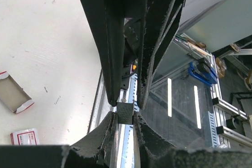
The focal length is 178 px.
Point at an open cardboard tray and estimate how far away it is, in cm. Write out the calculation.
Pixel: (9, 91)
Opposite edges: (0, 100), (17, 83)
Size in pixels = sqrt((17 - 0)**2 + (100 - 83)**2) = 24 px
True size ~ 4.0 cm
Distance = focal length * true size / size in pixels = 178 * 4.0 / 24 = 29.7 cm
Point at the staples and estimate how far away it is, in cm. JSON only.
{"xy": [125, 112], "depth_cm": 13.0}
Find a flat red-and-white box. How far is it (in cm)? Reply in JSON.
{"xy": [25, 137], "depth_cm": 29.5}
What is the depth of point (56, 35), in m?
0.42
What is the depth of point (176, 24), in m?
0.14
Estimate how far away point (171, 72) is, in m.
0.67
